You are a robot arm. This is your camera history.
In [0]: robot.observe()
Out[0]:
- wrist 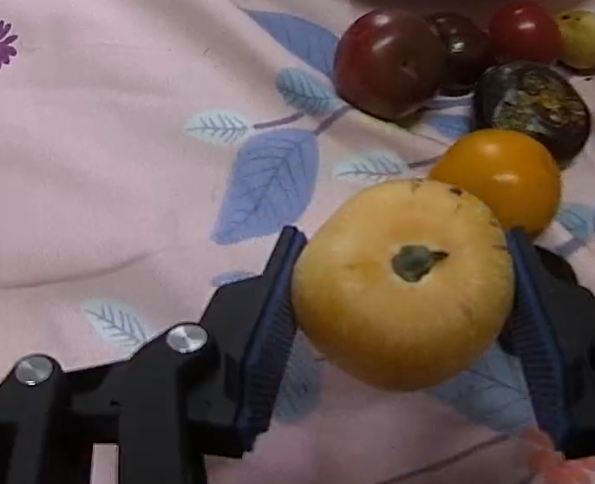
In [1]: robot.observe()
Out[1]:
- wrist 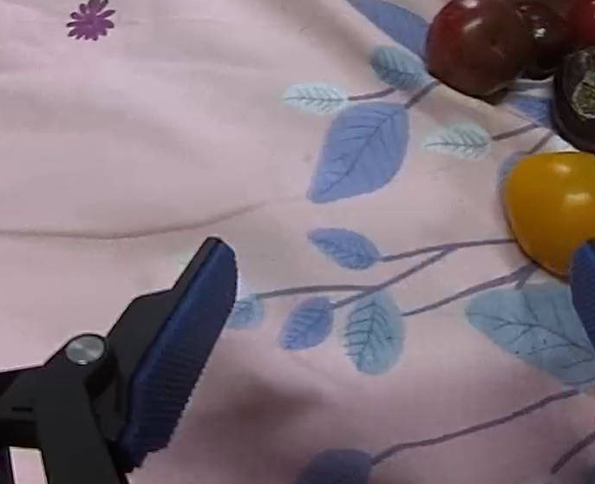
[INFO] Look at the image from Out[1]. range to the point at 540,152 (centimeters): 17.4
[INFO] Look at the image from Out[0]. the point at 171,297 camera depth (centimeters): 16.0
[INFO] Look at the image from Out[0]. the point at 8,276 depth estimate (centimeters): 16.1
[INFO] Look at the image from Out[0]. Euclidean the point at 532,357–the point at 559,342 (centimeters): 1.1
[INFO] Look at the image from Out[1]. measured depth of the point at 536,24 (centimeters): 18.2
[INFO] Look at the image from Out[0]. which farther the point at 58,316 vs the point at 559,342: point at 58,316
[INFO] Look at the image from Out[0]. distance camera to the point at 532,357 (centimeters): 9.1
